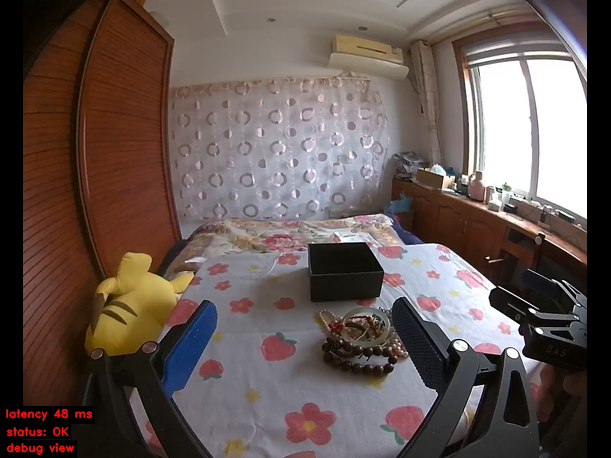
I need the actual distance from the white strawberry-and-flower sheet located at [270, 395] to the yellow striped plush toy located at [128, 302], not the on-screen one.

~528 mm

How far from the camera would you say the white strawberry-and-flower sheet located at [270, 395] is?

~206 mm

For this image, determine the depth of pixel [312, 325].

~319 mm

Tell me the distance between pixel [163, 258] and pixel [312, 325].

~1078 mm

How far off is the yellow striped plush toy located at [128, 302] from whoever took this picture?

~453 mm

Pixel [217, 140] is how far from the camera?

~1869 mm

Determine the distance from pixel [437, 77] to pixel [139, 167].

~2754 mm

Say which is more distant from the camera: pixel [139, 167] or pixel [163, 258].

pixel [163, 258]

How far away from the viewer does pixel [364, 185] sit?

~2242 mm

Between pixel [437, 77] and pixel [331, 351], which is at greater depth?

pixel [437, 77]

